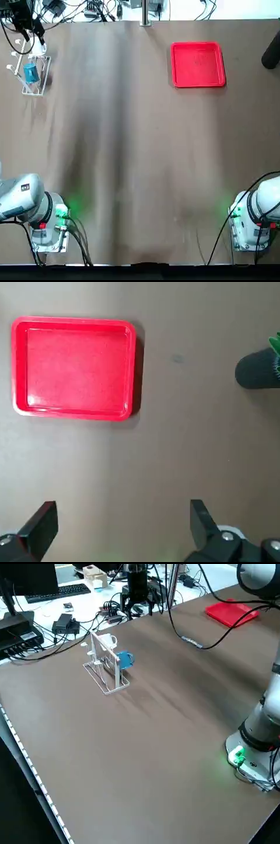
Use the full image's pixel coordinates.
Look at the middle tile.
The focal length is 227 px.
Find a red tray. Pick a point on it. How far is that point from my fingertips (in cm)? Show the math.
Where the fingertips would meet: at (125, 502), depth ≈ 15.6 cm
Red tray: at (73, 368), depth ≈ 63.1 cm
Ahead = object depth − fingertip depth = 63.1 − 15.6 = 47.5 cm
Right of the fingertips ≈ -17.2 cm
Down from the fingertips ≈ -20.7 cm
Distance = √(ahead² + right² + down²) = √(47.5² + (-17.2)² + (-20.7)²) = 54.6 cm
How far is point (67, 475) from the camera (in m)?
0.672
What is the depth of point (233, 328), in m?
0.606
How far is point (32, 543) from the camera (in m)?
0.107
